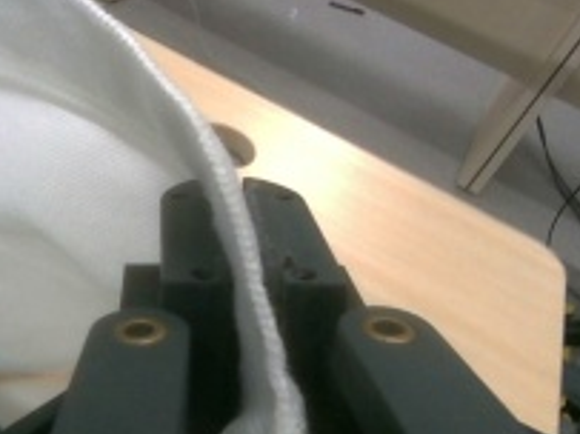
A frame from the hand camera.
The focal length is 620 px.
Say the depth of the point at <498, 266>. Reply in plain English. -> The camera sees the point at <498, 266> at a depth of 46.6 cm.
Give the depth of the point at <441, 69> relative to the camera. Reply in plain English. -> Along the camera's viewing axis, the point at <441, 69> is 232.5 cm out.
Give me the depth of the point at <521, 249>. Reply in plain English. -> From the lens, the point at <521, 249> is about 49.1 cm away.
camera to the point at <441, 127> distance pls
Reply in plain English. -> Along the camera's viewing axis, the point at <441, 127> is 203.8 cm out.
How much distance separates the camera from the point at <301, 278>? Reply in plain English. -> The depth at the point at <301, 278> is 8.0 cm.
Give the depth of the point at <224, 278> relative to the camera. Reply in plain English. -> The image puts the point at <224, 278> at a depth of 7.9 cm.
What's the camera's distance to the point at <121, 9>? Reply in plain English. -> The camera sees the point at <121, 9> at a depth of 184.6 cm.
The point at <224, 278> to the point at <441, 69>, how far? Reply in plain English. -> A string stretched from the point at <224, 278> to the point at <441, 69> would measure 236.8 cm.
